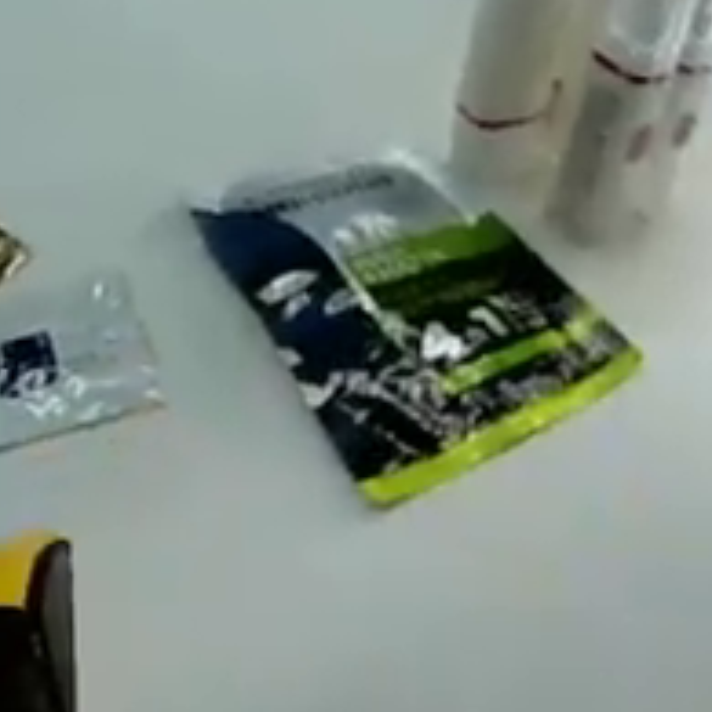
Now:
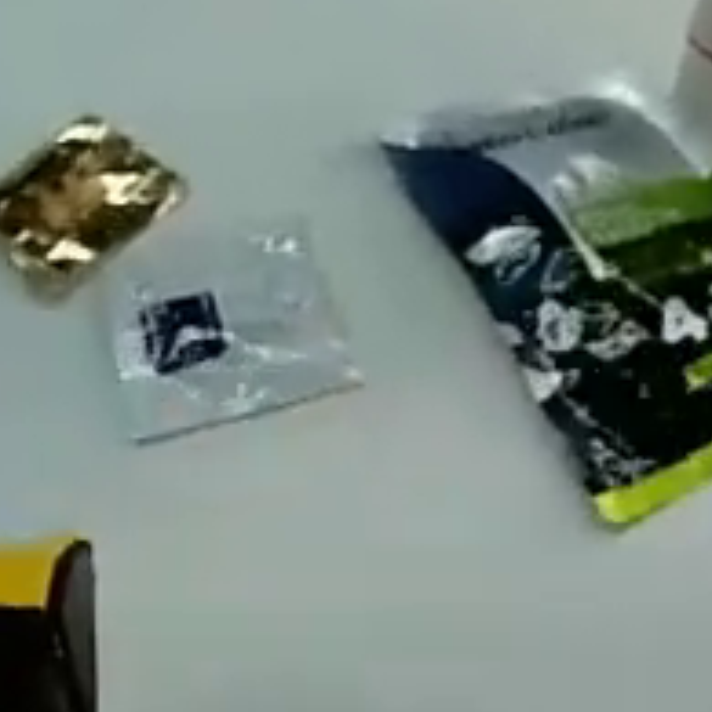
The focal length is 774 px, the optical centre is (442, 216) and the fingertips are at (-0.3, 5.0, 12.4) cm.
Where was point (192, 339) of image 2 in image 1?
[30, 372]
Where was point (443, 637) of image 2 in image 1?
[236, 601]
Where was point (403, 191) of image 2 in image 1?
[206, 247]
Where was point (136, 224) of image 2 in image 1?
out of view
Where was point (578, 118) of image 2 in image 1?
[363, 182]
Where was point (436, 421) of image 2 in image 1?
[228, 430]
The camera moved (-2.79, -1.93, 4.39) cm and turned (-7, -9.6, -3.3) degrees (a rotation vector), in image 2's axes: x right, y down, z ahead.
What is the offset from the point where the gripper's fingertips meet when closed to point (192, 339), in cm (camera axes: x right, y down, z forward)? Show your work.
Same point in image 1: (30, 372)
Lens distortion: too large to triangulate
Estimated depth ≈ 20.3 cm
Right of the camera ≈ -6.9 cm
Down from the camera ≈ 3.4 cm
From the fingertips = (right, down, depth) - fingertips = (-6.9, 3.4, 20.3) - (-0.3, 5.0, 12.4) = (-6.6, -1.6, 7.9) cm
Between the fingers? no
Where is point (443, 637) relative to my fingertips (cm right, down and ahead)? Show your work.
Same point in image 1: (236, 601)
Lens distortion: noticeable, but triangulation still works here
Without the rotation = (236, 601) rotated by (7, 9.6, 3.3) degrees = (360, 472)
Parallax in y = 472 - 637 = -165 px
Pixels from centre = 472 - 216 = 256 px
Depth = (focal length * move down - pixels from centre * move ahead) / parallax = (774 * (-1.93) - 256 * 4.39) / (-165) = (-1493.82 - 1123.84) / (-165) = -2617.66 / (-165) = 15.9 cm
Right of the camera ≈ 0.0 cm
Down from the camera ≈ 9.7 cm
From the fingertips = (right, down, depth) - fingertips = (0.0, 9.7, 15.9) - (-0.3, 5.0, 12.4) = (0.3, 4.7, 3.5) cm
Between the fingers? no
